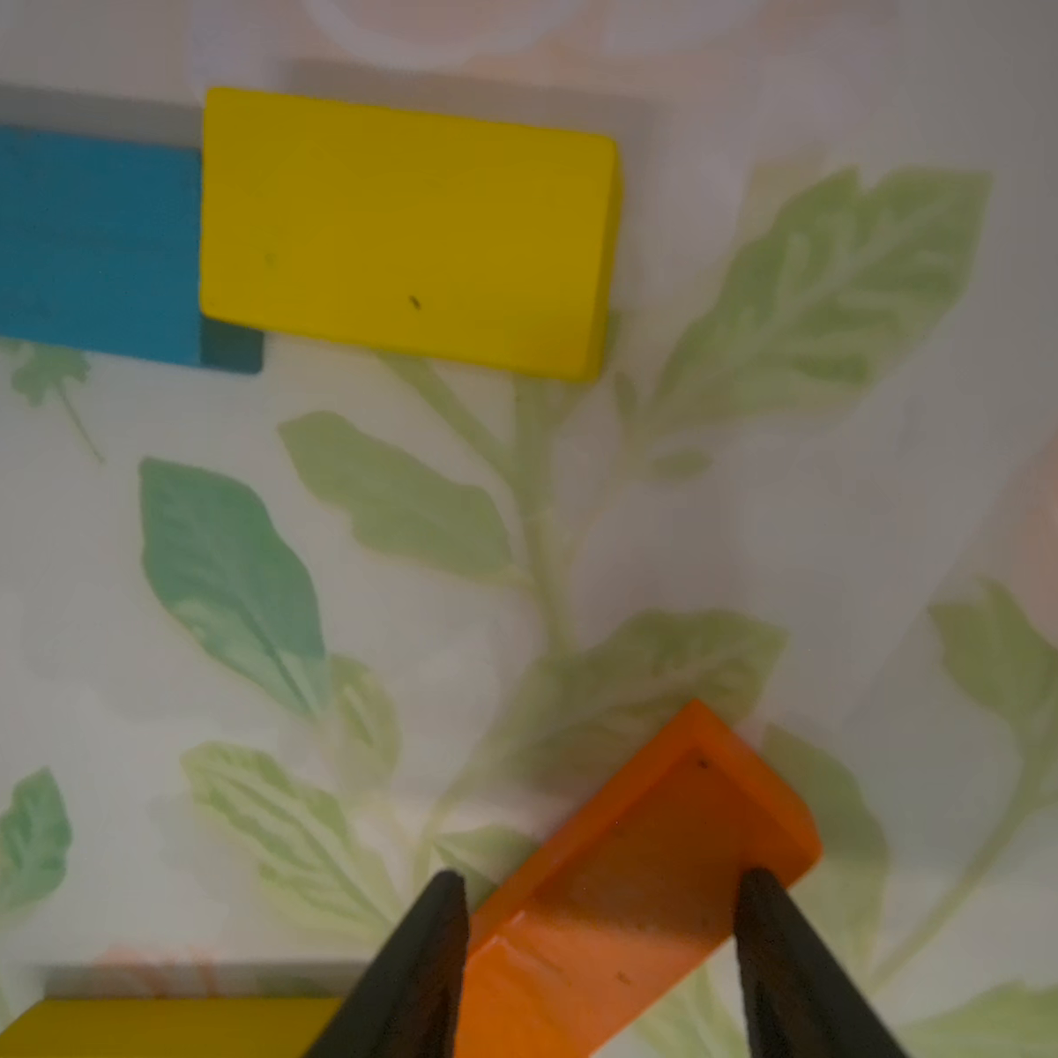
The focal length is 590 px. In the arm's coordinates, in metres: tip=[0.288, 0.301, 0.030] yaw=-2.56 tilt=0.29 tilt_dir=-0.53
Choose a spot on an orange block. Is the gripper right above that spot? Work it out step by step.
Orange block: pixel (639, 869)
Going straight down, the gripper lands at: (608, 878)
Offset right in the image ~ 0.005 m
Offset up in the image ~ 0.002 m
Image right, in the arm's axes = (cos(yaw), sin(yaw)) = (cos(-2.56), sin(-2.56)) = (-0.836, -0.549)
Image up, in the arm's axes = (-sin(yaw), cos(yaw)) = (0.549, -0.836)
Move = offset right * image right + offset up * image up = 0.005 * (-0.836, -0.549) + 0.002 * (0.549, -0.836) = (-0.003, -0.004) m
Goal = tip + move = (0.288, 0.301) + (-0.003, -0.004) = (0.285, 0.297) m
Length of the move = sqrt((-0.003)**2 + (-0.004)**2) = 0.005 m
Lined up (within 0.02 m)? 0.005 < 0.02, so yes
